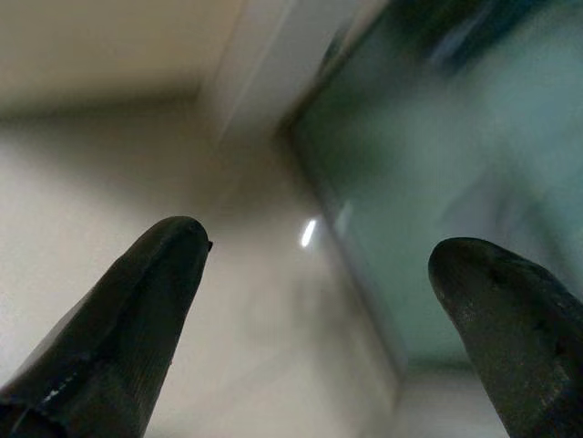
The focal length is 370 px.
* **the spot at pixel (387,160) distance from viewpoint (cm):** 84.5
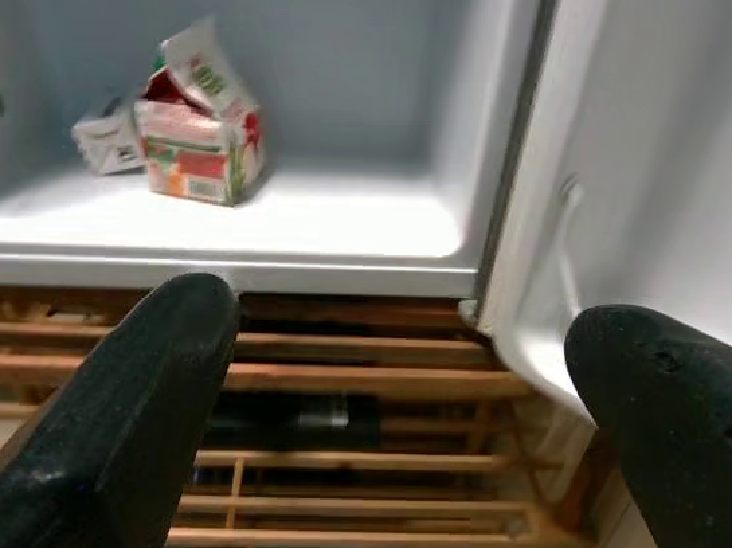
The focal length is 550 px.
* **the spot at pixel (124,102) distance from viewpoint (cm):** 44.1
